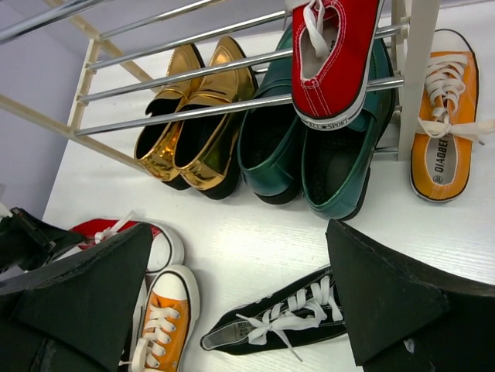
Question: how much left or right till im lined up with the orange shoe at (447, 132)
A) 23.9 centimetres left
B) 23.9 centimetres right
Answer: B)

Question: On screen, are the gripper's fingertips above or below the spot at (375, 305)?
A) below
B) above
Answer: B)

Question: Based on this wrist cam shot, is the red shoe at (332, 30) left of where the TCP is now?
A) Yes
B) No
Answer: B)

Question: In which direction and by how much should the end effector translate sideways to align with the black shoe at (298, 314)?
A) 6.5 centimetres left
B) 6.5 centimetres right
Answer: B)

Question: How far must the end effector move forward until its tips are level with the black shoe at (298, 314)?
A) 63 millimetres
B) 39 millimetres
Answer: B)

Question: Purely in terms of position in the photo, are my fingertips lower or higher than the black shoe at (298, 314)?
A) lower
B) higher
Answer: B)

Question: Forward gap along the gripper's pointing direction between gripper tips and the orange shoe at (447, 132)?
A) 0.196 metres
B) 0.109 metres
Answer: A)

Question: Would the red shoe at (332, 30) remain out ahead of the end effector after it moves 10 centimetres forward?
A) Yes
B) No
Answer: A)

